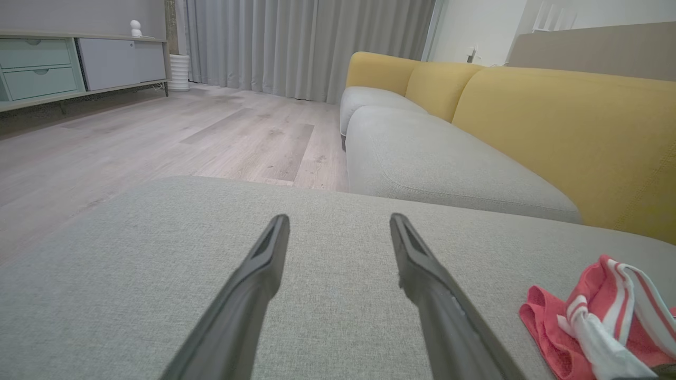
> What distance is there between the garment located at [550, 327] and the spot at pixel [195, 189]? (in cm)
Approximately 44.9 centimetres.
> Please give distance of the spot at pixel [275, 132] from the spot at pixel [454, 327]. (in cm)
Approximately 204.8 centimetres.
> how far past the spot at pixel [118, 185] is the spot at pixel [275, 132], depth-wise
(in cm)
Approximately 94.7 centimetres.
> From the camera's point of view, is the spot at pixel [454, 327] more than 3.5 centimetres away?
Yes.
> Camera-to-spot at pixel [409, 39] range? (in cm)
Approximately 320.6 centimetres.
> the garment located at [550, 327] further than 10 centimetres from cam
Yes.
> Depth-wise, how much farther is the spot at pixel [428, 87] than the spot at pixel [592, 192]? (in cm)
Approximately 135.7 centimetres.
